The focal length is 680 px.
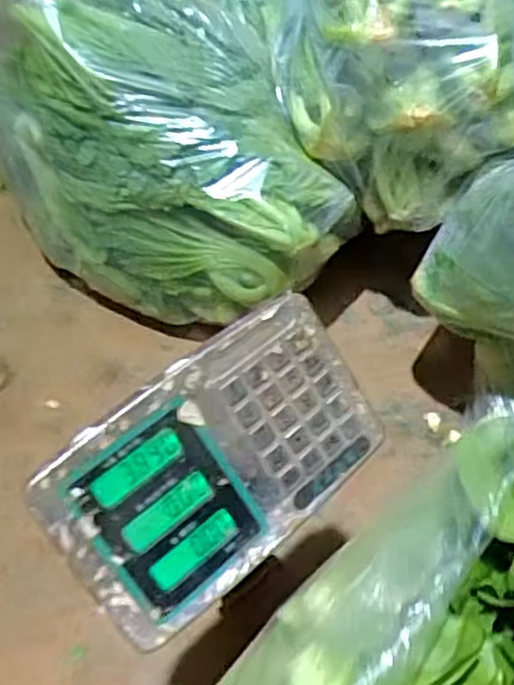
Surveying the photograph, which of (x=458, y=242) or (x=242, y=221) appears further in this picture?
(x=242, y=221)

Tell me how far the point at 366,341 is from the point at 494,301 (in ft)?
0.975

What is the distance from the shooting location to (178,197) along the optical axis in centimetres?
86.4

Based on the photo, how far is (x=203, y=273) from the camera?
90.8 cm

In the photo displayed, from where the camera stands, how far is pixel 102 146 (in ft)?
2.867

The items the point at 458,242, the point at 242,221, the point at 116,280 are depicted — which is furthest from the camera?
the point at 116,280

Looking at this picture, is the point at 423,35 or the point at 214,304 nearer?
the point at 423,35

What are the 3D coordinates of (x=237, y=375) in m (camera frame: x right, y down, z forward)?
(-0.013, 0.023, 0.483)

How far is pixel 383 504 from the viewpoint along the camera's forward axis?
85.4 cm

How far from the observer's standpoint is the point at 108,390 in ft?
3.110

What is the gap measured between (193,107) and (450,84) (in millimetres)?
317

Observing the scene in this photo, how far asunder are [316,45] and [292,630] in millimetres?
657

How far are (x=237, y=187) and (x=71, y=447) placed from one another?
19.27 inches

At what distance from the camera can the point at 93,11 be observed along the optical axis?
33.77 inches

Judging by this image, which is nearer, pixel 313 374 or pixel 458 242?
pixel 313 374

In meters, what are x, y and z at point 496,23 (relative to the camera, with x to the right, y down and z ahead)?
(0.272, -0.363, 0.752)

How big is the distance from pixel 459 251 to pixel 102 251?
0.481 metres

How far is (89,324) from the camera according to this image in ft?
3.301

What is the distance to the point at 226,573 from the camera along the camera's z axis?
47.2 cm

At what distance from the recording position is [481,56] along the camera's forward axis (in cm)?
74.0

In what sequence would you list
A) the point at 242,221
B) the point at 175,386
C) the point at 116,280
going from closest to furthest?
1. the point at 175,386
2. the point at 242,221
3. the point at 116,280

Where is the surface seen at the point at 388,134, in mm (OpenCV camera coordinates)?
(157, -249, 800)

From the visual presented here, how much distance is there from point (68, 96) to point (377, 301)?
0.513 metres
